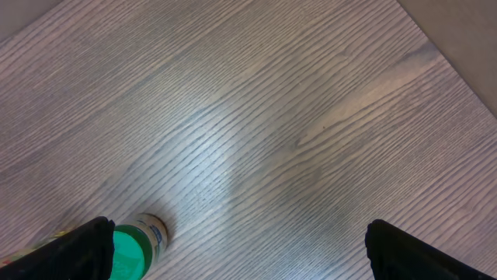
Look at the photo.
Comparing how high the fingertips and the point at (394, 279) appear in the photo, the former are higher.
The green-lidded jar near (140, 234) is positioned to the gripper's left.
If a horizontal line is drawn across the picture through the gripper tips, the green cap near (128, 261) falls below it.
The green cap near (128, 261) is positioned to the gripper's left.
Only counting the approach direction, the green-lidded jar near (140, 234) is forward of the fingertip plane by 13.5 cm.
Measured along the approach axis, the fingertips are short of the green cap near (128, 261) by 11.3 cm.
